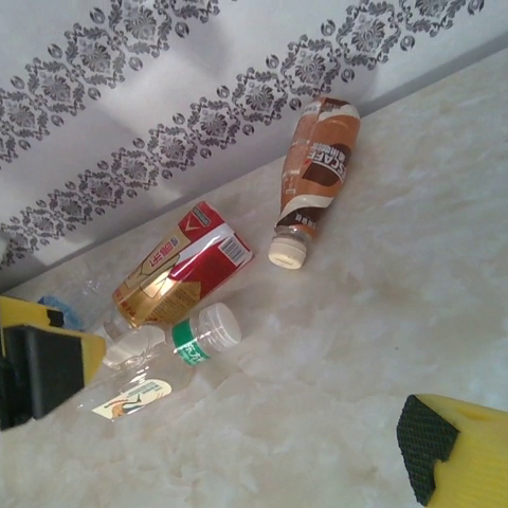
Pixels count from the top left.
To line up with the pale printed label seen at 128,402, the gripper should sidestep left.
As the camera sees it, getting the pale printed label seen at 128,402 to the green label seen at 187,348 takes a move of 5 cm to the right, 5 cm up and 3 cm back.
